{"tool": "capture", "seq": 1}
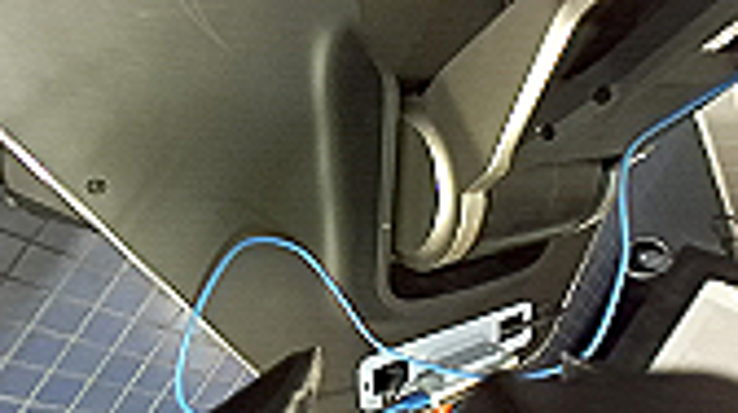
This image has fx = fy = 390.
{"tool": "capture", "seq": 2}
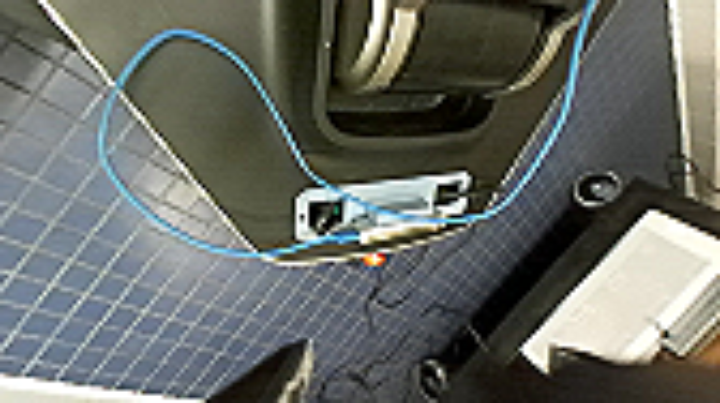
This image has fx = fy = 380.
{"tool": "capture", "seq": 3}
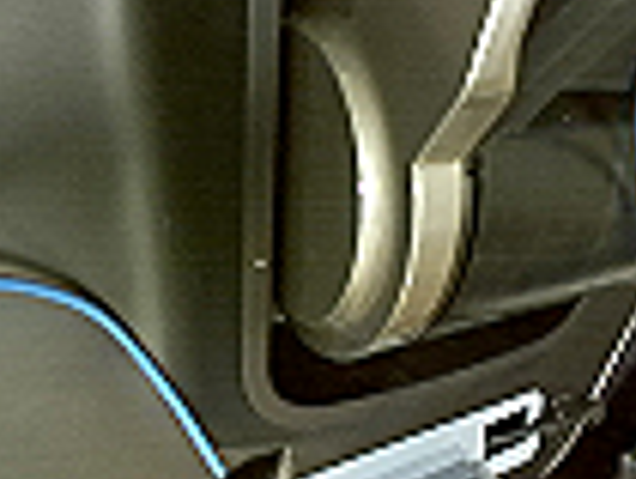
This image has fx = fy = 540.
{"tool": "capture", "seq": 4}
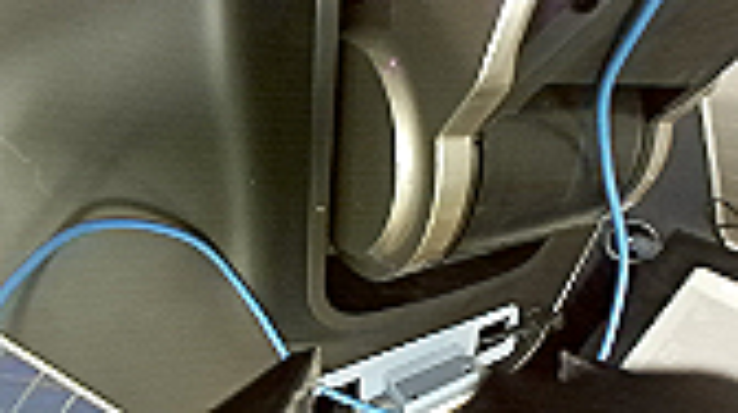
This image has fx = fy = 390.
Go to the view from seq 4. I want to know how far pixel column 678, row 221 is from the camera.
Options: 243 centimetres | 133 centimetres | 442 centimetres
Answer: 133 centimetres
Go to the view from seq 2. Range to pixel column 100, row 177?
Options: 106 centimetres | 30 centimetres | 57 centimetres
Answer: 57 centimetres
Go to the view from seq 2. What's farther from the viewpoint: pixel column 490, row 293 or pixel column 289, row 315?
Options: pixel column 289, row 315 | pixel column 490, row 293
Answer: pixel column 490, row 293
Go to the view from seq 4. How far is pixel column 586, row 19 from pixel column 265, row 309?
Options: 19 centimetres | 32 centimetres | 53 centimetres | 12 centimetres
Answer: 19 centimetres
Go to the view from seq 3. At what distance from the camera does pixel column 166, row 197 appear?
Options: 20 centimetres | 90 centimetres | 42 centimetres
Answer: 20 centimetres
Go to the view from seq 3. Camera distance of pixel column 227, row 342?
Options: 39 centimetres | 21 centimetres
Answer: 21 centimetres
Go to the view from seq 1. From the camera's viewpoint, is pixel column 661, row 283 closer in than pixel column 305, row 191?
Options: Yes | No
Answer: No
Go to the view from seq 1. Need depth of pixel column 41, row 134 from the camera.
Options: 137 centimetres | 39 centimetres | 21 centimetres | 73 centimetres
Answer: 21 centimetres
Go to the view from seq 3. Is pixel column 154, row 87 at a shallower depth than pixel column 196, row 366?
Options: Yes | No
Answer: Yes
